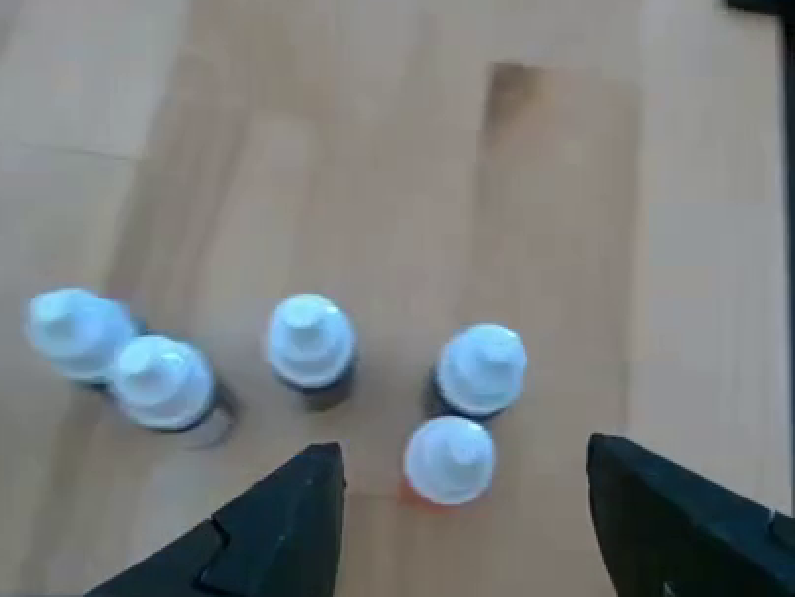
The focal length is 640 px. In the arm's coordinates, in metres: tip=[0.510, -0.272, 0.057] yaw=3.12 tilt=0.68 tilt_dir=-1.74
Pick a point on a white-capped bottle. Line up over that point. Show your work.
White-capped bottle: pixel (311, 343)
Where the gripper would land: (452, 463)
Gap right in the image ≈ -0.026 m
Gap up in the image ≈ 0.022 m
Image right, in the arm's axes = (cos(yaw), sin(yaw)) = (cos(3.12), sin(3.12)) = (-1.000, 0.022)
Image up, in the arm's axes = (-sin(yaw), cos(yaw)) = (-0.022, -1.000)
Move = gap right · image right + gap up · image up = -0.026 · (-1.000, 0.022) + 0.022 · (-0.022, -1.000) = (0.026, -0.023) m
Target = tip + move = (0.510, -0.272) + (0.026, -0.023) = (0.536, -0.295) m
Distance to move = √(0.026² + (-0.023)²) = 0.035 m
Lined up already (within 0.02 m)? 0.035 ≥ 0.02, so no
